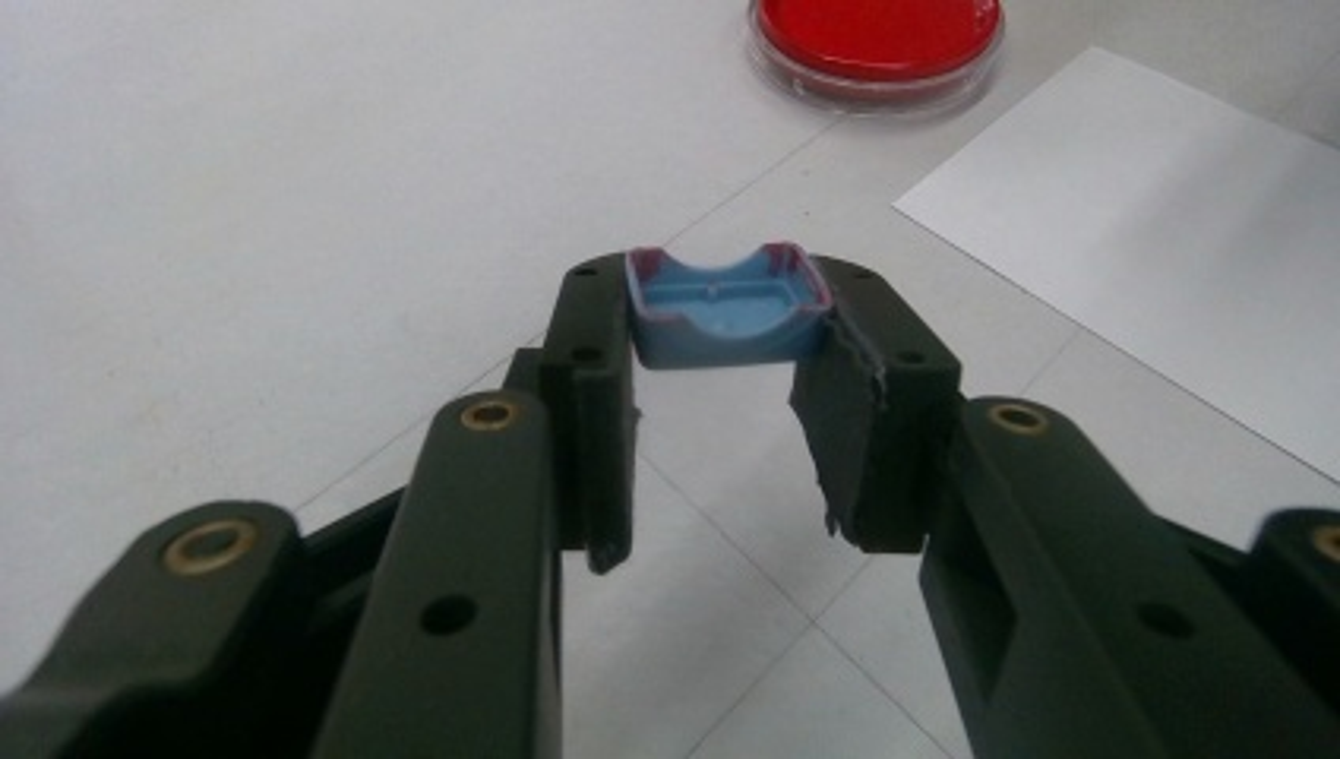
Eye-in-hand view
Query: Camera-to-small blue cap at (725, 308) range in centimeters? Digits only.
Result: 8.4
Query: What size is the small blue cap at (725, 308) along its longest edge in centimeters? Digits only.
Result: 2.4
